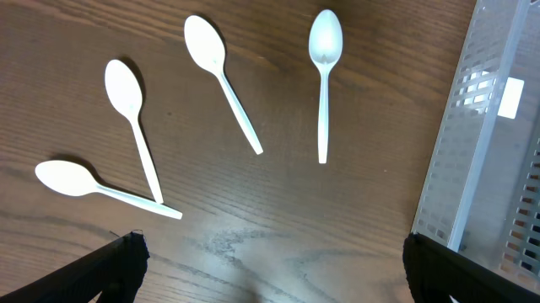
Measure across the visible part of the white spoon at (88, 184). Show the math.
Real size ≈ 17.2 cm
Endpoints: (35, 167), (181, 215)
Size in the image = √((181 − 35)² + (215 − 167)²) = 154 px
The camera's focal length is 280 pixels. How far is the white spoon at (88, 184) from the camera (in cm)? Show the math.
Depth = focal length × real size ÷ size in the image = 280 × 17.2 ÷ 154 = 31.3 cm
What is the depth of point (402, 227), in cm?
31.9
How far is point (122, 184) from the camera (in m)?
0.32
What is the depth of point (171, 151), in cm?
31.8
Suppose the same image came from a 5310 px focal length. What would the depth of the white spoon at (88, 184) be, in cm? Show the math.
Depth = focal length × real size ÷ size in the image = 5310 × 17.2 ÷ 154 = 593.1 cm
